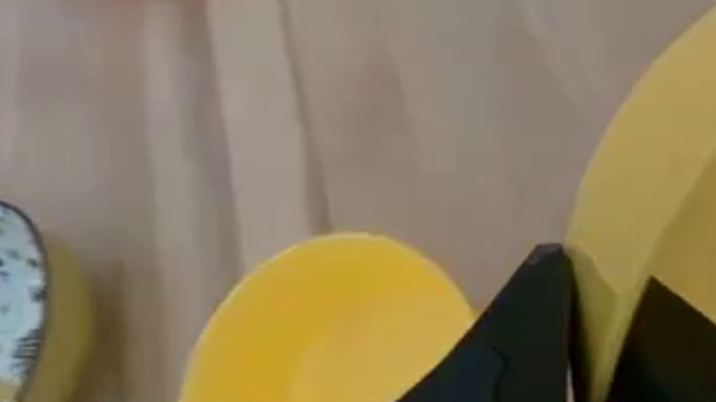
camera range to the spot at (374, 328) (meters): 0.289
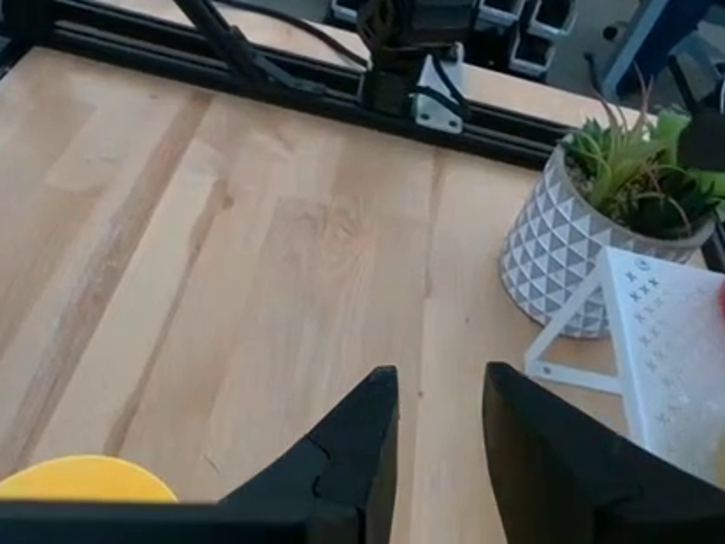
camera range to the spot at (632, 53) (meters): 2.399
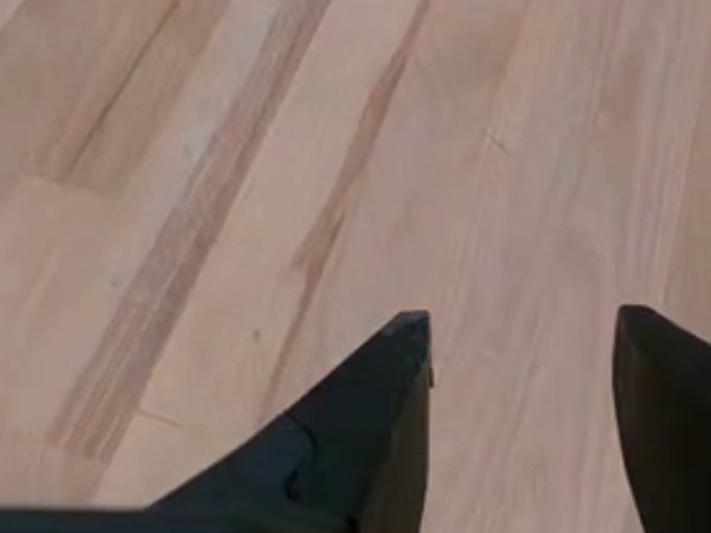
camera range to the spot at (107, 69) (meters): 0.387
